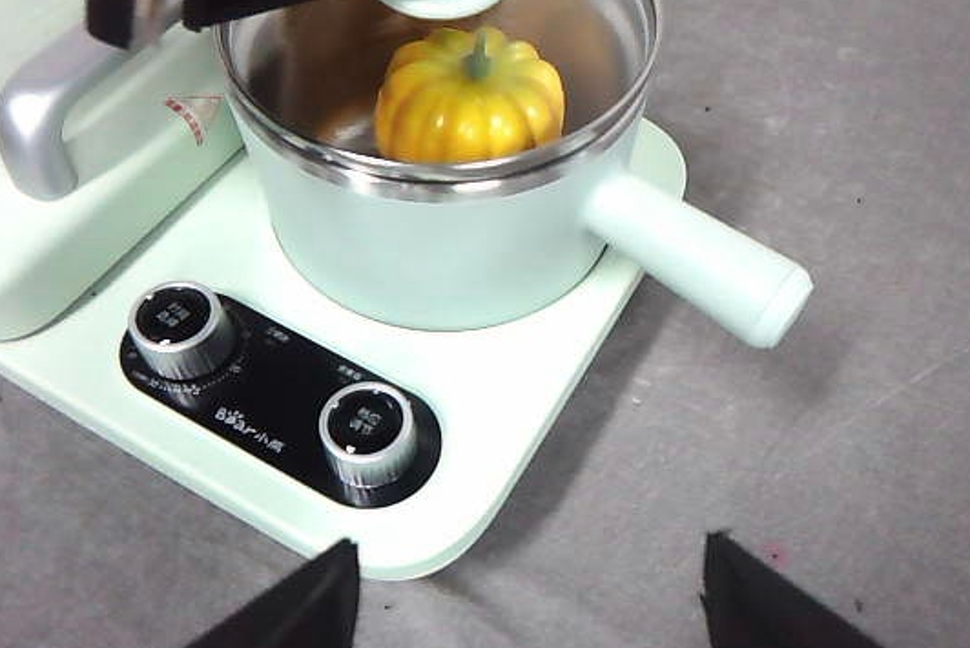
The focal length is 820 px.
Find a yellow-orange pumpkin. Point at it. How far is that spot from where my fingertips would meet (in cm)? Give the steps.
Where the fingertips would meet: at (536, 563), depth: about 12.3 cm
Yellow-orange pumpkin: at (473, 101), depth: about 33.2 cm
Ahead = object depth - fingertip depth = 33.2 - 12.3 = 20.9 cm
Right of the fingertips: about -2.4 cm
Down from the fingertips: about -13.6 cm
Distance = sqrt(ahead^2 + right^2 + down^2) = sqrt(20.9^2 + (-2.4)^2 + (-13.6)^2) = 25.1 cm
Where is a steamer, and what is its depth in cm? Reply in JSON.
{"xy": [445, 241], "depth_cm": 28.4}
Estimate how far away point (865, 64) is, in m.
0.521
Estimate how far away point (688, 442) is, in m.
0.376
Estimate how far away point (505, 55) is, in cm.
34.6
